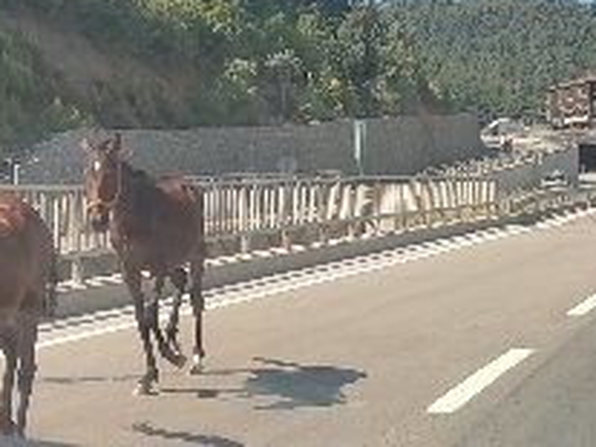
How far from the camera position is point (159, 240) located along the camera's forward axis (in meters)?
13.4

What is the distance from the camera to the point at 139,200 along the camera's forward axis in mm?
13447

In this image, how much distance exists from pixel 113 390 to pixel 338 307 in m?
7.79

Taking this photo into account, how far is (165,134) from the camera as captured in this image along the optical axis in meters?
64.0

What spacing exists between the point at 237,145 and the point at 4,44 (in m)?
18.2

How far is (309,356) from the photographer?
1416 cm

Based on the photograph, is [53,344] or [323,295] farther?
[323,295]

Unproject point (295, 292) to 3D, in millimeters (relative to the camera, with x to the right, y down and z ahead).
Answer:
(-50, 873, 21987)

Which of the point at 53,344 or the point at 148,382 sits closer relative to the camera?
the point at 148,382

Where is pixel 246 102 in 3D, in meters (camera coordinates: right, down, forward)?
(-2.35, -5.45, 77.59)

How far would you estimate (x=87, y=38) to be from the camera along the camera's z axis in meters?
68.9

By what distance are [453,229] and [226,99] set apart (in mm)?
36254

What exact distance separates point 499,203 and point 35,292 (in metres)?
41.2

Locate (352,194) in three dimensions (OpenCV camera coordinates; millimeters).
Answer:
(1043, -568, 33931)

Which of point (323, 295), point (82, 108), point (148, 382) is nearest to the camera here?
point (148, 382)

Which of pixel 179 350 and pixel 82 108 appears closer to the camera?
pixel 179 350

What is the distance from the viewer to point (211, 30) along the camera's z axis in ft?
261

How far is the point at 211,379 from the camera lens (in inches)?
500

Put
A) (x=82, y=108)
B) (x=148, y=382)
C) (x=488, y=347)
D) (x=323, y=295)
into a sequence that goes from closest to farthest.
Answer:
(x=148, y=382) → (x=488, y=347) → (x=323, y=295) → (x=82, y=108)

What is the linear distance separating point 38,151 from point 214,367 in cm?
3229

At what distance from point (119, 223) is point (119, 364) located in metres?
1.21

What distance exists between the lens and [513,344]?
14759 millimetres

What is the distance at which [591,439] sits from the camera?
931cm
